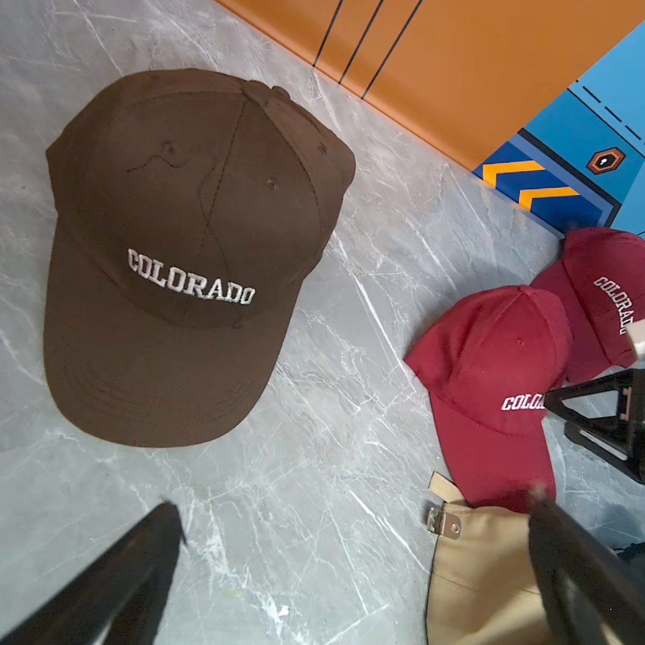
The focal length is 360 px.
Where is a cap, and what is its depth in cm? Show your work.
Location: (202, 178)
Edge pixels: (86, 431), (238, 78)
Apparent size = sqrt((238 - 86)^2 + (431 - 78)^2) = 384 px
Physical size ≈ 22.5 cm
Distance from the camera = focal length * physical size / apparent size = 360 * 22.5 / 384 = 21.1 cm
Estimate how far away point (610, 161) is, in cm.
52.4
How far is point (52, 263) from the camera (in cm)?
23.8
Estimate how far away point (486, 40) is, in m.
0.412
